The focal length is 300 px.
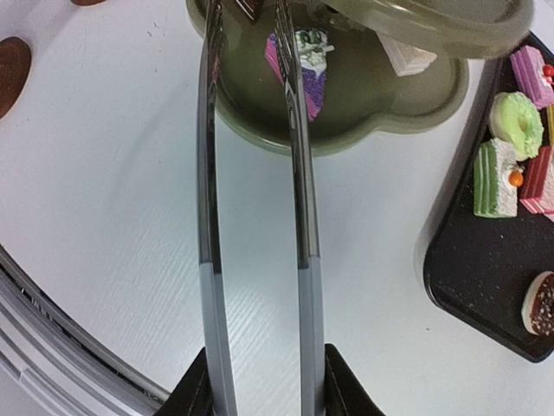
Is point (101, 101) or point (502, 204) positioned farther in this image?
point (101, 101)

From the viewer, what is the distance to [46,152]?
0.743ft

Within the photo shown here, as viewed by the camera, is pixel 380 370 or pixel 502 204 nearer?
pixel 502 204

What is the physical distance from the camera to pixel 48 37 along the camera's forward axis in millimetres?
231

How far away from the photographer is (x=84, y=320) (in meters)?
0.222

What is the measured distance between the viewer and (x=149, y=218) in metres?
0.226

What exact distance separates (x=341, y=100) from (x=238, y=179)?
0.106 m

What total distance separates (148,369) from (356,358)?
18.1cm

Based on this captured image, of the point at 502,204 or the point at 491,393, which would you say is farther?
the point at 491,393

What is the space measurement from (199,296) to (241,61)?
0.636 ft

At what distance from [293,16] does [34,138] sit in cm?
27.7

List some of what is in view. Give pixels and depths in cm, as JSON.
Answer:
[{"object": "tray", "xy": [485, 277], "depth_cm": 22.8}]

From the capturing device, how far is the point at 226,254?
0.742ft

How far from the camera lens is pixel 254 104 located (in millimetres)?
222

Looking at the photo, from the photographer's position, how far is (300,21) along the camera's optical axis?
0.230 m

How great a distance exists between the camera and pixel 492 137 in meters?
0.233

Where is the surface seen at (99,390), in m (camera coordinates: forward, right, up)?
(0.209, -0.159, -0.169)

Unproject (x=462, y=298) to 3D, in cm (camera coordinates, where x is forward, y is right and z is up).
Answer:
(22.6, 17.6, -8.3)
